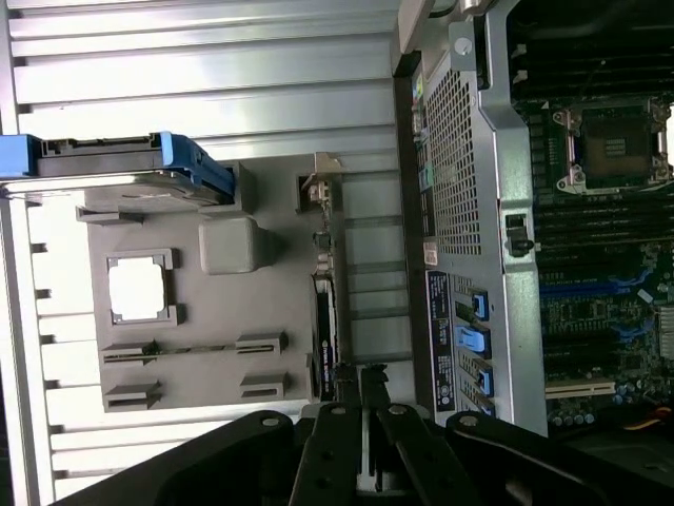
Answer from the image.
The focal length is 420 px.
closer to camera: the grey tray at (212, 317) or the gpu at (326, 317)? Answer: The gpu.
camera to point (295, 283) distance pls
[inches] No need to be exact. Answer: 14 inches.
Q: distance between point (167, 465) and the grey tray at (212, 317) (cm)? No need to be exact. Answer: 28 centimeters.
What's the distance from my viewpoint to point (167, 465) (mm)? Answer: 82 millimeters.
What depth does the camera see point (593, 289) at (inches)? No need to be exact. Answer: 14 inches.
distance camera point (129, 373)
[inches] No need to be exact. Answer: 14 inches.
